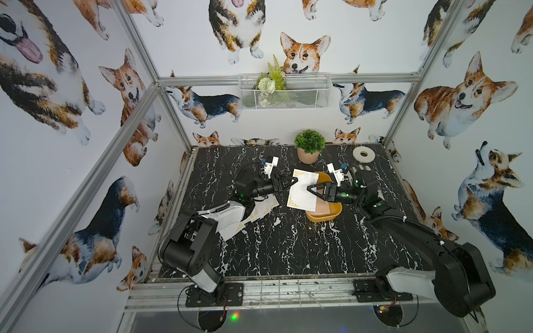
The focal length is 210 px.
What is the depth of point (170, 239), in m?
0.475
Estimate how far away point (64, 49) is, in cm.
54.1
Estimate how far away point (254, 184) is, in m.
0.696
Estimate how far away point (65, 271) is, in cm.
53.4
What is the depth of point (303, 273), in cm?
79.9
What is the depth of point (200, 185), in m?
1.071
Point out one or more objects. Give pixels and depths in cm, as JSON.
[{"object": "aluminium frame rail", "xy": [162, 77], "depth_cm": 93.8}, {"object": "white tape roll", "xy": [356, 152], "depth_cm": 121.1}, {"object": "potted green plant", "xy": [309, 143], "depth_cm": 101.3}, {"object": "artificial fern with flower", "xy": [267, 84], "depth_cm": 83.7}]
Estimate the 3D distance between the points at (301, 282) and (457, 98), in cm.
92.0
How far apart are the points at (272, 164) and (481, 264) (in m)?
0.602
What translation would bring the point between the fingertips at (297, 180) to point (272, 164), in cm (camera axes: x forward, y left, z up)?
-0.9, 9.4, 6.0
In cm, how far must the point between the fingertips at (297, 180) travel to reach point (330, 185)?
13.2
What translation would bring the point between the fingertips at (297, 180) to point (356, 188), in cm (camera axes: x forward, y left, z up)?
-13.0, -17.8, -1.3
